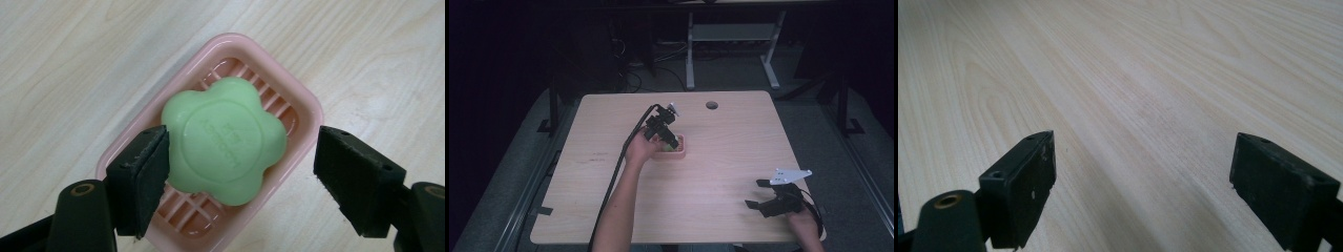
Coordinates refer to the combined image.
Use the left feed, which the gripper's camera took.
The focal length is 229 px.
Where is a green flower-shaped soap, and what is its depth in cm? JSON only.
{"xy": [226, 140], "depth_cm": 10.7}
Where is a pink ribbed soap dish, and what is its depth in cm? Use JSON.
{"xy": [303, 105], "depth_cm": 13.4}
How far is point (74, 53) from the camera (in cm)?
15.7
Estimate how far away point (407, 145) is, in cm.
16.5
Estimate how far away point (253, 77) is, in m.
0.144
